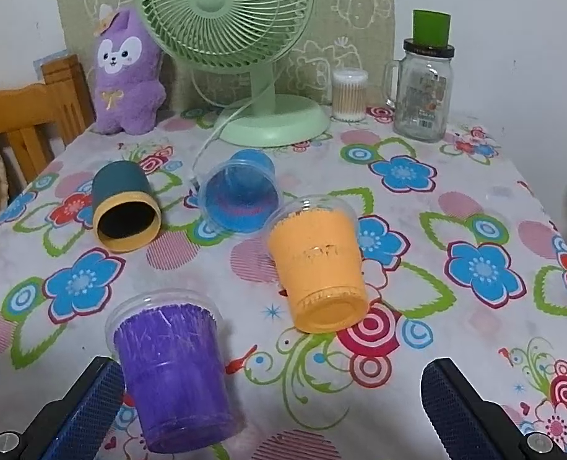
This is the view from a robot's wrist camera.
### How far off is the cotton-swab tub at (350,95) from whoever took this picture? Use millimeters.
The camera sees the cotton-swab tub at (350,95) at a depth of 550 millimeters.

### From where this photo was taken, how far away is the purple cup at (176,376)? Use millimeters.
The purple cup at (176,376) appears at a camera distance of 182 millimeters.

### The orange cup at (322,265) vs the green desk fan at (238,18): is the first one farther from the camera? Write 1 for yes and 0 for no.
0

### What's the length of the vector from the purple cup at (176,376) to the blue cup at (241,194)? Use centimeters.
The blue cup at (241,194) lies at a distance from the purple cup at (176,376) of about 23 centimeters.

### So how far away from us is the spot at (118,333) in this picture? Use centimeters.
From where the picture was taken, the spot at (118,333) is about 20 centimeters away.

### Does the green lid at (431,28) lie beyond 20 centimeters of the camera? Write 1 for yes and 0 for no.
1

